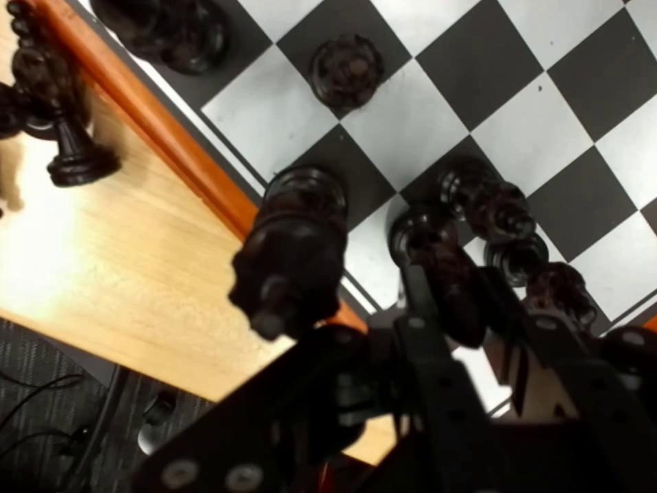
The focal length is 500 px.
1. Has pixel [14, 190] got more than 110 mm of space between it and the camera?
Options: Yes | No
Yes
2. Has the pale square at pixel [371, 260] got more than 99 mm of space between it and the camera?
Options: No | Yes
Yes
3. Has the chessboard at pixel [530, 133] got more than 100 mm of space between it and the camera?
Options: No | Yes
Yes
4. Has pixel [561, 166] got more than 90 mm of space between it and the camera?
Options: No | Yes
Yes
